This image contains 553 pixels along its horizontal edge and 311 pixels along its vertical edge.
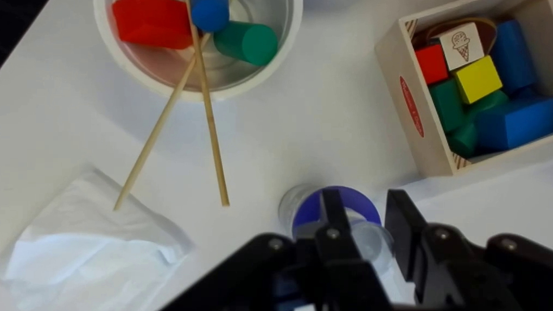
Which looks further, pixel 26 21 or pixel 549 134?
pixel 26 21

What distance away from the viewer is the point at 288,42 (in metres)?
0.31

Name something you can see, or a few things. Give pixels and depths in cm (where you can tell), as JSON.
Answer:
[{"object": "white napkin", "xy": [87, 246], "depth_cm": 32.2}, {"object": "clear cup", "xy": [369, 244]}]

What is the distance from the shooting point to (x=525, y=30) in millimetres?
357

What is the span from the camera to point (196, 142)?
0.36 meters

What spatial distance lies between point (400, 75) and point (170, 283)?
0.27 m

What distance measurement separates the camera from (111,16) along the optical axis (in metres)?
0.31

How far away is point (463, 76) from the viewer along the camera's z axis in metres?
0.33

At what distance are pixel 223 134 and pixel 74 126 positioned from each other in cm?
12.8

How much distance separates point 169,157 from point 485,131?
0.28m

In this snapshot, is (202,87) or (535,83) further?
(535,83)

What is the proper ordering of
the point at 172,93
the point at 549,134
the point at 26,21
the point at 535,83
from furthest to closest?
the point at 26,21 → the point at 535,83 → the point at 549,134 → the point at 172,93

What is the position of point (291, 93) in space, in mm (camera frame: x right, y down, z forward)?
(14, -57, 367)

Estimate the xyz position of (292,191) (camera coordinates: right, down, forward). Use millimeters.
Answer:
(14, 32, 348)

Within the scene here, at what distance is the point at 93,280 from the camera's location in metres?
0.34

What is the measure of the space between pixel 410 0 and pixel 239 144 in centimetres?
21.1

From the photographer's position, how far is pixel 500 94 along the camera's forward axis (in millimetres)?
345

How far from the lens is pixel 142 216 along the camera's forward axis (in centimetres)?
33.9
